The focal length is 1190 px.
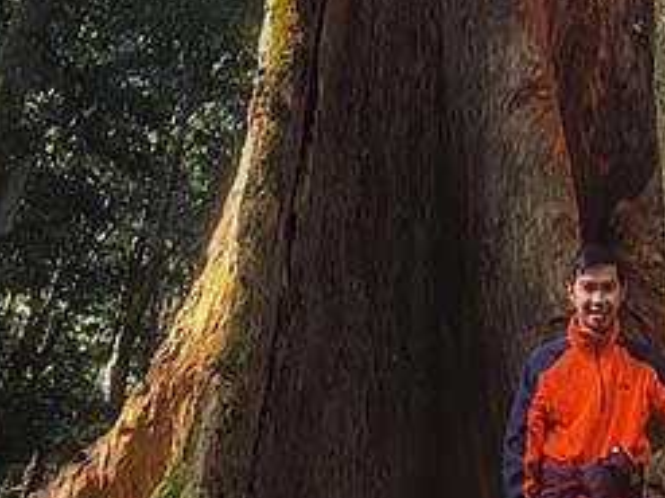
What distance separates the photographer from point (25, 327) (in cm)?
2095

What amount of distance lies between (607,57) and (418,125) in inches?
41.4

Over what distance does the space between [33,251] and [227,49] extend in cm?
449

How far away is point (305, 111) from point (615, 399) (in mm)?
2025

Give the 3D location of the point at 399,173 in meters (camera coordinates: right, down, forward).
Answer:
(0.36, -0.39, 6.11)

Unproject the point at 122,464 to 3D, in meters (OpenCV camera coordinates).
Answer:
(-0.93, 0.97, 5.69)

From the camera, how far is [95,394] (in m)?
18.0

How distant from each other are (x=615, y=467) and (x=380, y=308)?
6.64 ft

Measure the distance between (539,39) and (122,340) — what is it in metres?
12.7

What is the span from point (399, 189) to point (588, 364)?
2.08 m

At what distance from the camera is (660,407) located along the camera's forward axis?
13.2ft

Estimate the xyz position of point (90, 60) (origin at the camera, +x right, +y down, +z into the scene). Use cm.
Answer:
(-340, -273, 1776)

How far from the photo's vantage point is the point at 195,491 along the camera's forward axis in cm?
388

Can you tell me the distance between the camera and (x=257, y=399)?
4590mm

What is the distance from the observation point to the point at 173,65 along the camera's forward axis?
1776 cm

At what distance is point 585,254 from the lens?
4.28 m

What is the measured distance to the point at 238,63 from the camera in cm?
1735

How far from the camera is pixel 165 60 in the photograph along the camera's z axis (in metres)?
17.7
